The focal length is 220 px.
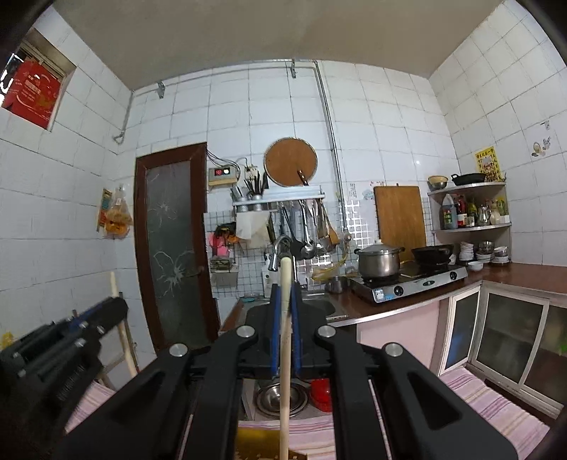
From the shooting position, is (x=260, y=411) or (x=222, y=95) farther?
(x=222, y=95)

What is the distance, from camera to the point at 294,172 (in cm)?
145.7

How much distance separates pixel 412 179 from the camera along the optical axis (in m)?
1.515

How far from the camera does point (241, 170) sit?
1.446 m

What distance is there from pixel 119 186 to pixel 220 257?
3.718 ft

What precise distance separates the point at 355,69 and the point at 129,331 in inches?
122.35

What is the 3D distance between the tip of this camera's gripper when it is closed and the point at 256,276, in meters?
1.339

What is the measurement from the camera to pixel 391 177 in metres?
1.507

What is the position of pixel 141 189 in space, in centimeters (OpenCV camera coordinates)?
(-113.6, -34.6, 144.0)

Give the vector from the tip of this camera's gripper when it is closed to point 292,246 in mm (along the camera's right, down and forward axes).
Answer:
(47, 44, 1180)

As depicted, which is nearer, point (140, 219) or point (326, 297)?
point (326, 297)

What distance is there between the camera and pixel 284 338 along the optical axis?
0.346 ft

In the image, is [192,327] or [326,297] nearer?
[326,297]

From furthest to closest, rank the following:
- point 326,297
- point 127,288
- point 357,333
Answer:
point 127,288, point 326,297, point 357,333

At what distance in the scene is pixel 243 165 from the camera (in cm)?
145.2

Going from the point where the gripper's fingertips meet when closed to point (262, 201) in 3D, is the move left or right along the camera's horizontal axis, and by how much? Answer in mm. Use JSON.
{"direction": "left", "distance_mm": 138}

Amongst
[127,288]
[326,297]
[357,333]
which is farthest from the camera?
[127,288]

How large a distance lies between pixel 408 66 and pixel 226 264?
2.465m

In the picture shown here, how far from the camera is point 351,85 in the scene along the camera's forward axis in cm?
153.1

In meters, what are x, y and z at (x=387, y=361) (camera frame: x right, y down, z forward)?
(0.034, 0.042, 0.057)

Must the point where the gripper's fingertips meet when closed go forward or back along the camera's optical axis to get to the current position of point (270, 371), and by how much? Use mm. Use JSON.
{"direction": "back", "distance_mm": 67}

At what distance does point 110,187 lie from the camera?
1.363m

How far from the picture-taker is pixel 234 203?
1362 millimetres

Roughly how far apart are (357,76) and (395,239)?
1496mm

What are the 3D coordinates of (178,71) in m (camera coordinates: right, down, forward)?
(-0.945, -1.437, 1.377)

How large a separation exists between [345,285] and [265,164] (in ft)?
3.189

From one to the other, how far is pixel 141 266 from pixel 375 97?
7.932 feet
